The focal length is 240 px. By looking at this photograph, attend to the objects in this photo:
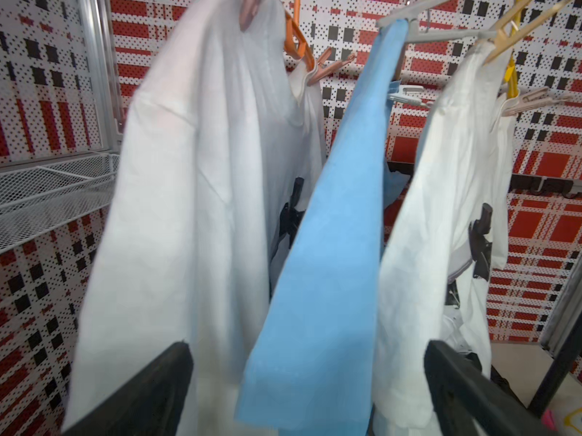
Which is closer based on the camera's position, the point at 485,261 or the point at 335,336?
the point at 335,336

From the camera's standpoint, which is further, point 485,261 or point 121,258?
point 485,261

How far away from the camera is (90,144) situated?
0.507m

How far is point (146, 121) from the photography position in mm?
108

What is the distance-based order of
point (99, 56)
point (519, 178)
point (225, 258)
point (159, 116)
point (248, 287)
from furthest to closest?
point (519, 178) → point (99, 56) → point (248, 287) → point (225, 258) → point (159, 116)

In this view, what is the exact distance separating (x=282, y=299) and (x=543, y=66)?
0.732 meters

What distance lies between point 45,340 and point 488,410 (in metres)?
0.631

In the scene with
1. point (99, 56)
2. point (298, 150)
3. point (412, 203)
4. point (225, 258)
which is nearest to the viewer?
point (412, 203)

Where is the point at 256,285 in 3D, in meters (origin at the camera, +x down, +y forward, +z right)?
(0.051, 0.199, -0.027)

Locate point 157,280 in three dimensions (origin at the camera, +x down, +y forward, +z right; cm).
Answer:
(2.9, 12.8, -6.6)

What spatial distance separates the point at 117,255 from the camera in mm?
117

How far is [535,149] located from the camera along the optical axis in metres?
0.539

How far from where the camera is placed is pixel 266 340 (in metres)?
0.116

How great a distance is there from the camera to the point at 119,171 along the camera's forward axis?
11.2 cm

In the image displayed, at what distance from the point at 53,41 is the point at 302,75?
0.416 metres

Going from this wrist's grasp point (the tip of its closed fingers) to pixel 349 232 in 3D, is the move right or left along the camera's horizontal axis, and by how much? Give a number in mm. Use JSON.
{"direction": "right", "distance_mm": 23}

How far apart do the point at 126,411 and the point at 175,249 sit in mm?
70

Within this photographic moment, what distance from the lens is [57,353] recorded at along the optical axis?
475mm

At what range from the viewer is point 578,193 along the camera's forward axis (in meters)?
0.498

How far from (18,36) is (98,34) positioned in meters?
0.135

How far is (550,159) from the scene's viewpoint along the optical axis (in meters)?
0.545

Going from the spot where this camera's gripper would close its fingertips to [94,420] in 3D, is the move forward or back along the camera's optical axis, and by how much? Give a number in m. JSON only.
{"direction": "back", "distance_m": 0.031}

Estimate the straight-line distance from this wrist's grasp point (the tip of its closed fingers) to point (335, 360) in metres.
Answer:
0.033

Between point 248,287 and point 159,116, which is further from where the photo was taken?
point 248,287

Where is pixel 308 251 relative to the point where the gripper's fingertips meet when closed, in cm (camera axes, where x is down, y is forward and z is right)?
(-3.4, 2.4, 0.2)

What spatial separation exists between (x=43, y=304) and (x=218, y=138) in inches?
20.18

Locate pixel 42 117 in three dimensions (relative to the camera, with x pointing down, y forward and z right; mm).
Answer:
(-149, 412, -391)
